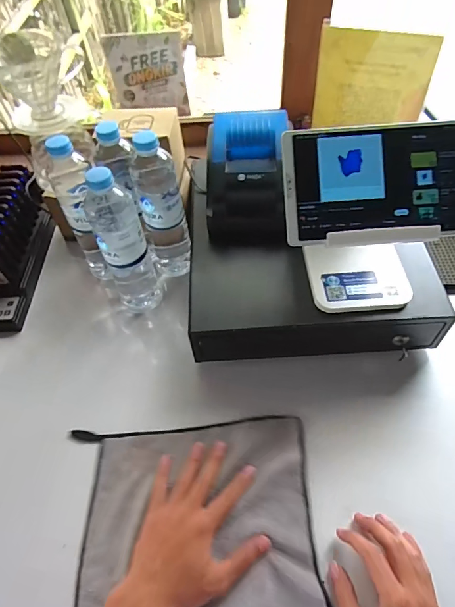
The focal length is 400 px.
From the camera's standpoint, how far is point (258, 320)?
0.51 meters

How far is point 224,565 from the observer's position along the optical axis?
1.317 ft

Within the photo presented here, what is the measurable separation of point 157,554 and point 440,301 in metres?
0.44

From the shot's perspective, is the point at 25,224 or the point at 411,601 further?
the point at 25,224

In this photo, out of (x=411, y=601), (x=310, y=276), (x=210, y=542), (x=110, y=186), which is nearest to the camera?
(x=411, y=601)

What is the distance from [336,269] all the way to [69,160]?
389 millimetres

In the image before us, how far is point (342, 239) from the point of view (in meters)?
0.43

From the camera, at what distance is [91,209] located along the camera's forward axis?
0.49m

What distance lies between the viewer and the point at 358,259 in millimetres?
531

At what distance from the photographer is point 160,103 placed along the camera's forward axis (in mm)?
829

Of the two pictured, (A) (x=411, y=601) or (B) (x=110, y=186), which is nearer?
(A) (x=411, y=601)

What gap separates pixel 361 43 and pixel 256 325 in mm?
384

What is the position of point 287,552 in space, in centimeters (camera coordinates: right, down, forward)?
(6.3, 26.2, 42.0)

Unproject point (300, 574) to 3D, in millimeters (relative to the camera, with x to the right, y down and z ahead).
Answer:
(75, 278, 410)

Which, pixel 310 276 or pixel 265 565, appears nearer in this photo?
pixel 265 565

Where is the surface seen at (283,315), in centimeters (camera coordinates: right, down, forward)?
(7.1, 1.5, 50.3)

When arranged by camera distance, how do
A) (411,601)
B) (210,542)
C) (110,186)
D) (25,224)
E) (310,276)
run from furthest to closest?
(25,224), (310,276), (110,186), (210,542), (411,601)

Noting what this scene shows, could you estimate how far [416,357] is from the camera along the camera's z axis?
56.1cm

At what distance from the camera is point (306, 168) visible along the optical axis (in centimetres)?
43.0

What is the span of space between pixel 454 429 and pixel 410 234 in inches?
9.99

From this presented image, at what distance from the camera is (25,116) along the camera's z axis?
0.60 m

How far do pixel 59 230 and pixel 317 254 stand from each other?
49.3 centimetres

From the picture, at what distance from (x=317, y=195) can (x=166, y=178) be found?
211 mm
